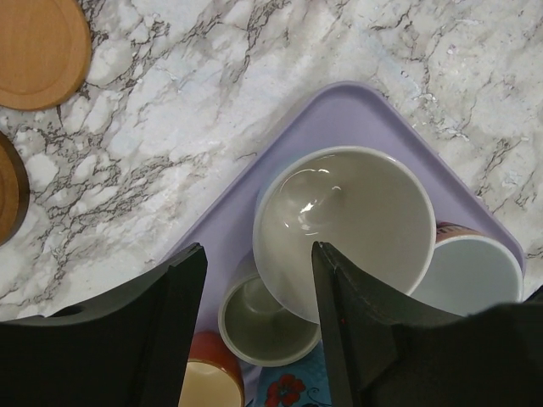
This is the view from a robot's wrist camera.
**Let me know whether the point at <183, 311> is farther from the camera than 6 inches.**
No.

**Find the distance between the small olive-green cup @ <267, 326> and the tan-orange coaster @ <38, 51>.**
~9.6 inches

**Tell me the distance from the viewpoint to the small olive-green cup @ <267, 326>.**
The small olive-green cup @ <267, 326> sits about 9.7 inches away.

**What's the distance between the point at <183, 311> and the grey-white cup @ <348, 225>?**
Around 5.2 inches.

**Which is the closer of the two, the point at <102, 306> or the tan-orange coaster @ <38, 51>?**
Closer: the point at <102, 306>

**Give an estimate of the distance between the orange cup @ <208, 381> and the point at <102, 306>.**
Roughly 6.3 inches in a straight line.

**the grey-white cup @ <348, 225> further than 20 inches from cam**
No.

**Give the depth of the orange cup @ <208, 381> relative to the camera.**
8.3 inches.

